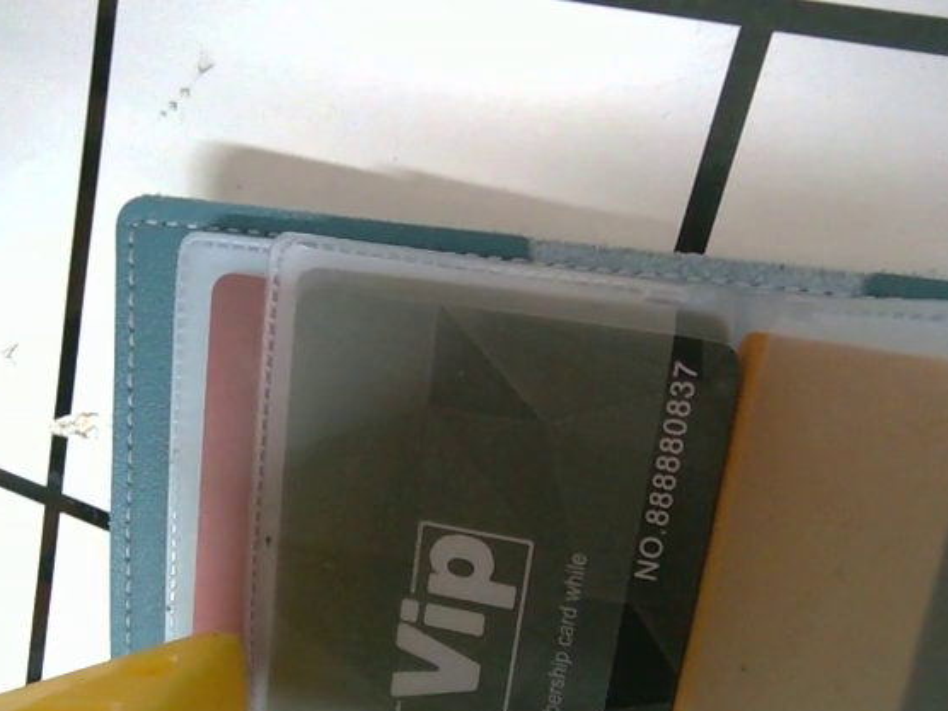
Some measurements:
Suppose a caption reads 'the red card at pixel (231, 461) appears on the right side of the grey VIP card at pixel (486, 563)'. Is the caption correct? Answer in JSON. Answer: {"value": "no"}
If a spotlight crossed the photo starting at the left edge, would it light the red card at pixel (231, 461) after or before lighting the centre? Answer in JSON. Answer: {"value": "before"}
